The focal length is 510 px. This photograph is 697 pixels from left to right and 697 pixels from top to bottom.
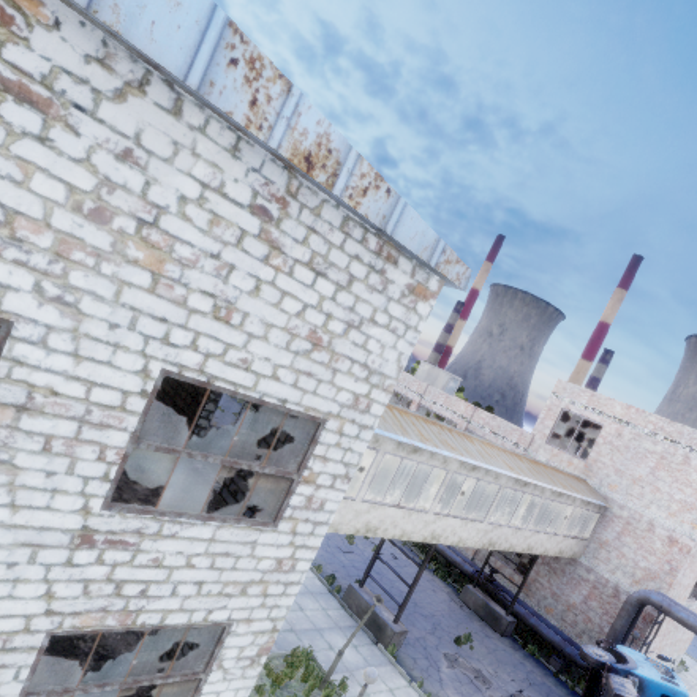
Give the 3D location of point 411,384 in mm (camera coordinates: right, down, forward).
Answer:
(4613, 2691, 35617)

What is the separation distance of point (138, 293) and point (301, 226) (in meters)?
2.35

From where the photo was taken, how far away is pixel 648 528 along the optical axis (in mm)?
21330

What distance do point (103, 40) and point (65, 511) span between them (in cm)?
540

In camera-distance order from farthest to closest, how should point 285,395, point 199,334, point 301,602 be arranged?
point 301,602 → point 285,395 → point 199,334

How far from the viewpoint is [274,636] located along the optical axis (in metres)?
9.34

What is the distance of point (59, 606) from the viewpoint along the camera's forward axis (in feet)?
22.9

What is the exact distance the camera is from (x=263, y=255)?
24.0 ft

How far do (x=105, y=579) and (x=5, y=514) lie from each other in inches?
66.0

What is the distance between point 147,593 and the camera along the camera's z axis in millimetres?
7652

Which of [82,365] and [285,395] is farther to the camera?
[285,395]

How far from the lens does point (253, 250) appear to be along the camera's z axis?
7215 mm

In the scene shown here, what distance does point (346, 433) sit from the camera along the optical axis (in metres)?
8.99

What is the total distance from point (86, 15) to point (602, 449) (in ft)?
84.0

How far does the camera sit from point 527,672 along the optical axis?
19.1 meters

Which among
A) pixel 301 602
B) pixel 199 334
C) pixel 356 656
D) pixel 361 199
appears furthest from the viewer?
pixel 301 602

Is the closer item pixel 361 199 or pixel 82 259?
pixel 82 259

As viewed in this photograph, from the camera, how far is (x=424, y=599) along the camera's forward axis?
22.0 m

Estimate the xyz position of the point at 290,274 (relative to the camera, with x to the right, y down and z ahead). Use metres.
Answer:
(-0.80, -1.03, 7.59)

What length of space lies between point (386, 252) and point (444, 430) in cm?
945

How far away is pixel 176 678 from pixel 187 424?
7.10m

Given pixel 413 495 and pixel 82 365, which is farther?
pixel 413 495

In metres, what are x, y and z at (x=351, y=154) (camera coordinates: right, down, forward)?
(0.09, -2.61, 7.30)
